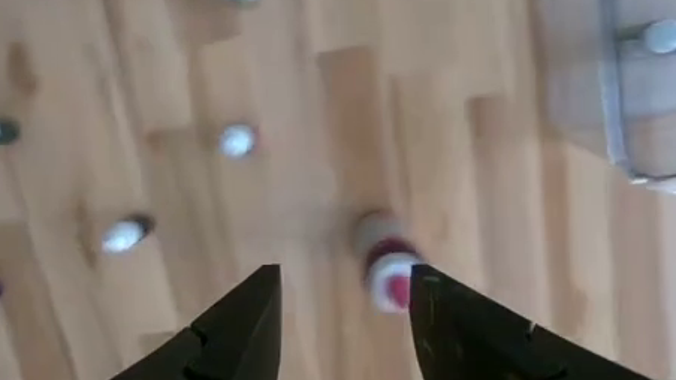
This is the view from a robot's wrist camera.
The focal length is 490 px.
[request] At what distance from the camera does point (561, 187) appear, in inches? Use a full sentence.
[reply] The distance from the camera to point (561, 187) is 13 inches.
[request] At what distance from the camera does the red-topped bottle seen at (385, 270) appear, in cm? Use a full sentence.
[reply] The range from the camera to the red-topped bottle seen at (385, 270) is 24 centimeters.
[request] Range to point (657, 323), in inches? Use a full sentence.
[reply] Point (657, 323) sits 14 inches from the camera.
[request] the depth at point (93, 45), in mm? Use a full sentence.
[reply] From the lens, point (93, 45) is about 307 millimeters away.
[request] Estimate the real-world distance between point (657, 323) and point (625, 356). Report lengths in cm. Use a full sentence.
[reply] The straight-line distance between point (657, 323) and point (625, 356) is 3 centimeters.
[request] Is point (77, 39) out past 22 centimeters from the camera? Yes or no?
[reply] yes
